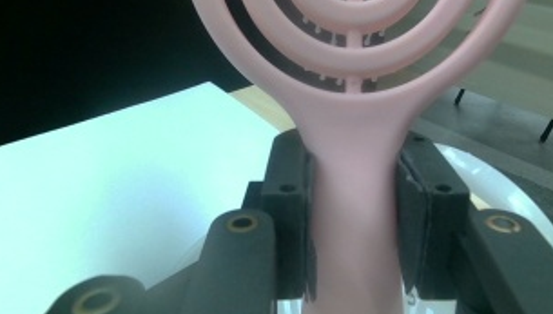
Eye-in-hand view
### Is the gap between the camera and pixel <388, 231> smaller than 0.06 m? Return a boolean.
False

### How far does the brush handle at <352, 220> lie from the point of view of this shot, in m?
0.089 m

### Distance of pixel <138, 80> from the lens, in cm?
59.9 cm

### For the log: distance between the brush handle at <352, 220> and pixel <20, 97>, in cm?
54.6 cm

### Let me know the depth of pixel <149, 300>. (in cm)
6.4 cm

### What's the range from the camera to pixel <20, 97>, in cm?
51.4 cm

